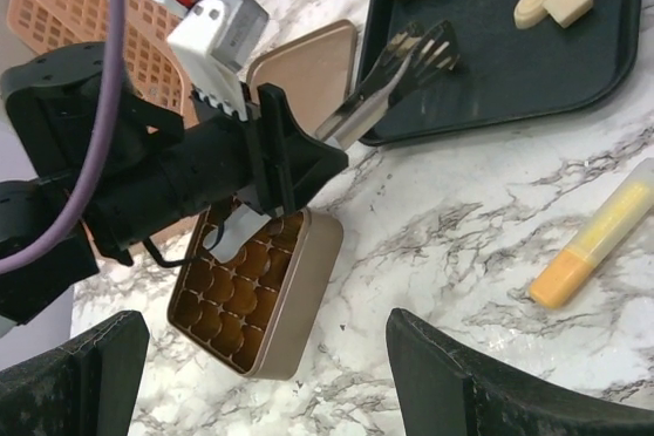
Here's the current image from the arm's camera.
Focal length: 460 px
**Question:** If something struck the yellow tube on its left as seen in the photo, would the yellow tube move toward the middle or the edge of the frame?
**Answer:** the edge

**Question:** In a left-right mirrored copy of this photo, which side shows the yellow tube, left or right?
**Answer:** left

